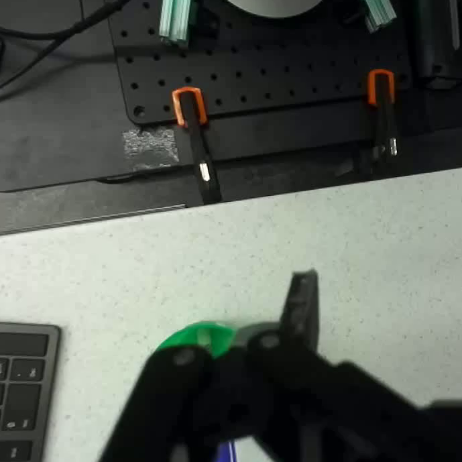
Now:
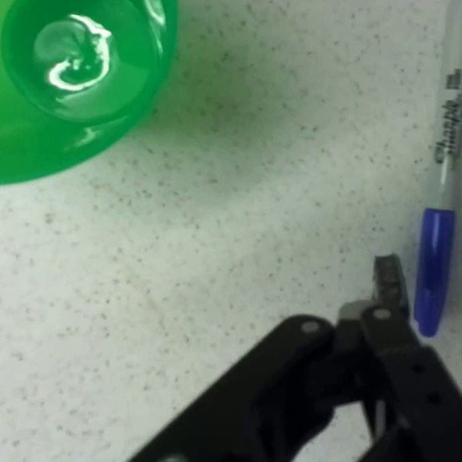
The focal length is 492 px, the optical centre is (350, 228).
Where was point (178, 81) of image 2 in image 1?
hidden
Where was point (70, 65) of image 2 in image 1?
hidden
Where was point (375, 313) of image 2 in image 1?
on the gripper
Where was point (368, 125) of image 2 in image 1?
hidden
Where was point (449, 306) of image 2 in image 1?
out of view
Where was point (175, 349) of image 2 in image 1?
out of view
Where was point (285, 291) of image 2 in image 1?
out of view
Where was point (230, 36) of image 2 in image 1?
hidden
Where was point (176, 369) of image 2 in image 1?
out of view
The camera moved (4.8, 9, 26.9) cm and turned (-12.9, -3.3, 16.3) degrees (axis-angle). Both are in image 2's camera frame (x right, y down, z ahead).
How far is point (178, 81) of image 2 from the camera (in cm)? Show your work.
Match in image 1: hidden, so can't triangulate
Depth: about 17.3 cm
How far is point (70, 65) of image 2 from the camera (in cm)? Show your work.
Match in image 1: hidden, so can't triangulate
Depth: about 16.2 cm
